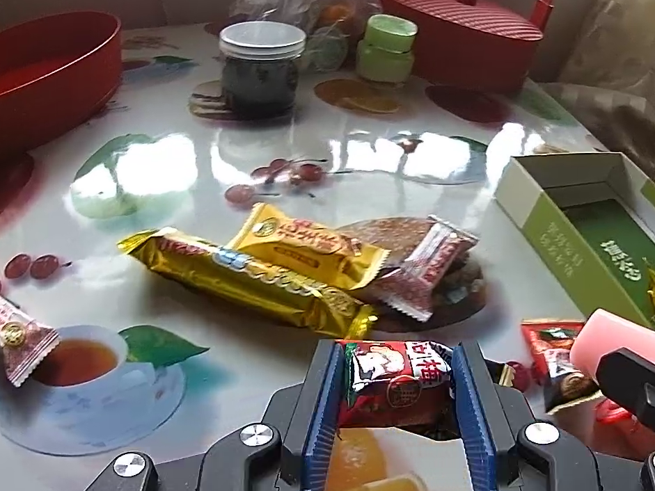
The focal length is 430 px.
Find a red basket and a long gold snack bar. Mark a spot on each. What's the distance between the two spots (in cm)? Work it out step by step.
Red basket: at (471, 43), depth: about 41.0 cm
Long gold snack bar: at (212, 269), depth: about 19.1 cm
Difference in the image plane: about 28.1 cm
Depth difference = 41.0 - 19.1 = 21.9 cm
Distance = sqrt(difference in the image plane^2 + depth difference^2) = sqrt(28.1^2 + 21.9^2) = 35.6 cm
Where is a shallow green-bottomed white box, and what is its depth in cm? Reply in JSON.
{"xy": [591, 213], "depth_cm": 32.5}
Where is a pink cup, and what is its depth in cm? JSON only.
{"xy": [606, 332], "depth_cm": 14.5}
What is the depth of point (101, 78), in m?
0.277
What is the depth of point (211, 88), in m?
0.342
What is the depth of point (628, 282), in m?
0.278
